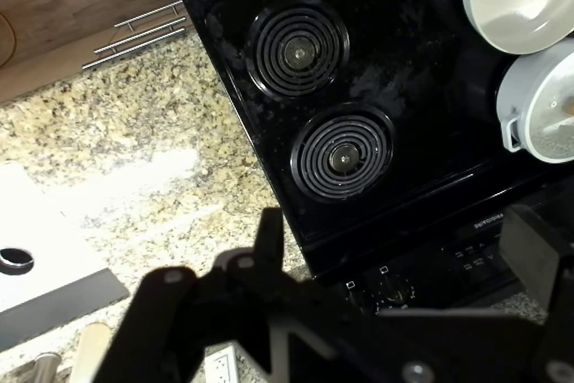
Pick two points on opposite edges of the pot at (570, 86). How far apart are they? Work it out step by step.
True span: about 24.2 cm
Edges: (566, 161), (573, 38)
Span in pixels = sqrt((573 - 566)^2 + (161 - 38)^2) = 123 px
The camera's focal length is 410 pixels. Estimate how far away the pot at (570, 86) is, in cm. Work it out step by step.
Depth = focal length * true span / span in pixels = 410 * 24.2 / 123 = 80.7 cm
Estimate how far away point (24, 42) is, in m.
1.350
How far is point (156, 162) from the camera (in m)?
0.794
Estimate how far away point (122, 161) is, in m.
0.774
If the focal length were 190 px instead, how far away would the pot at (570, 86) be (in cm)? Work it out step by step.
Depth = focal length * true span / span in pixels = 190 * 24.2 / 123 = 37.4 cm
